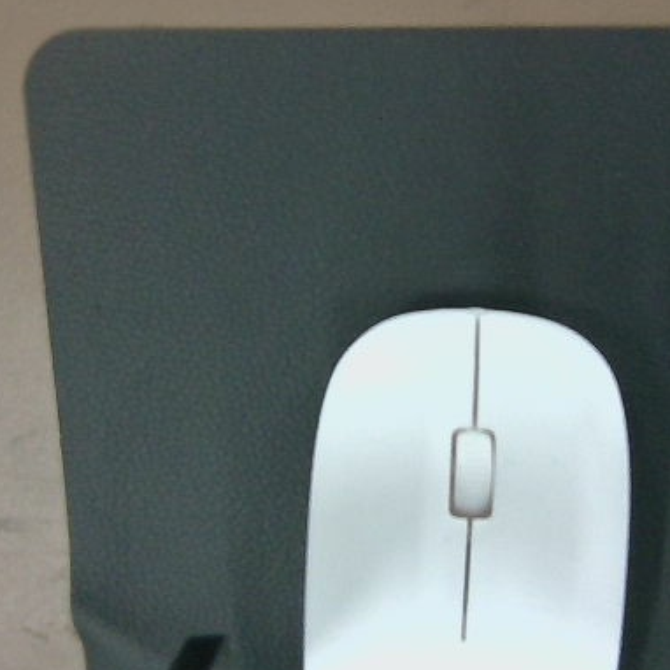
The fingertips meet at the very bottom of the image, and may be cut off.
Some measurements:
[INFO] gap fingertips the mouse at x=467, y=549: 2.7 cm.
